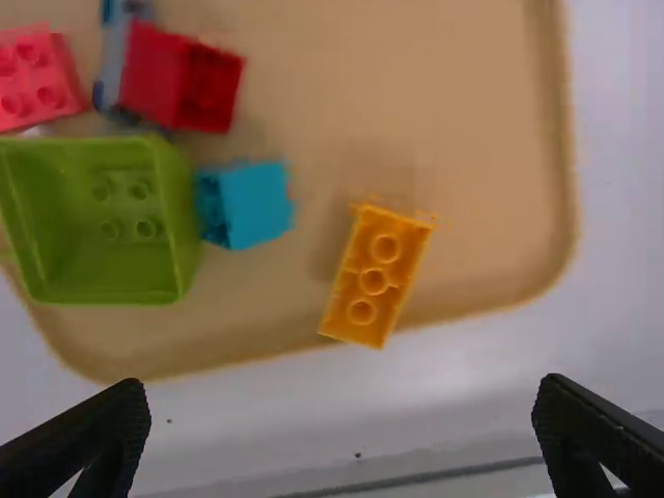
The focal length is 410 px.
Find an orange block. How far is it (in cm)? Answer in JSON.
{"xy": [377, 273], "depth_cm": 17.8}
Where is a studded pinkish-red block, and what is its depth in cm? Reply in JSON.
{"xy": [37, 81], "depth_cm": 16.3}
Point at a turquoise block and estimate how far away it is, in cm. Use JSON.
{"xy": [248, 204], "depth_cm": 16.7}
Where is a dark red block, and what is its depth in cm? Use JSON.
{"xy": [180, 81], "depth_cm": 14.6}
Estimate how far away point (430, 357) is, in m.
0.220
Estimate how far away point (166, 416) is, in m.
0.245
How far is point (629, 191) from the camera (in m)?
0.182
